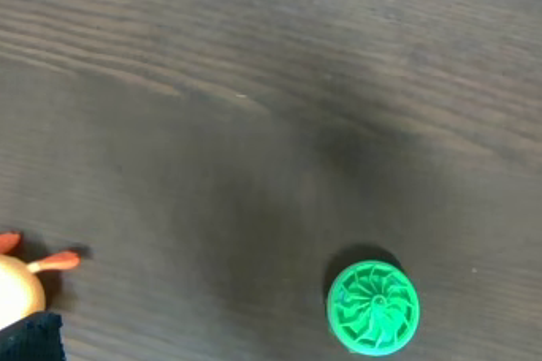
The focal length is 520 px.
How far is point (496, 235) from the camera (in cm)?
33.7
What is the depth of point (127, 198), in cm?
32.7
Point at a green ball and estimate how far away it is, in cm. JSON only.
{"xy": [371, 295], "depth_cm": 28.7}
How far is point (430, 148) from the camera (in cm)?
35.8
